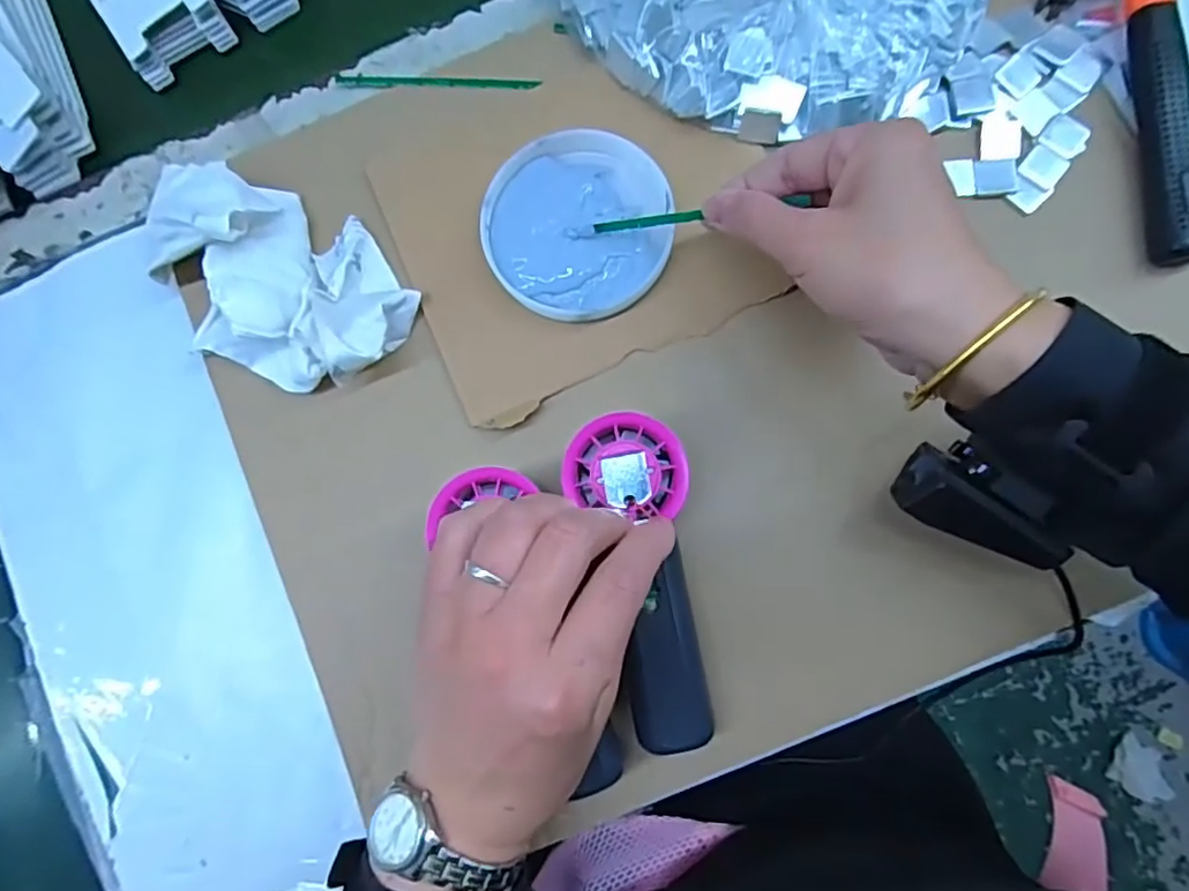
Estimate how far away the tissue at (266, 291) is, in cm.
36.1
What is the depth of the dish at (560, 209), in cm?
36.8
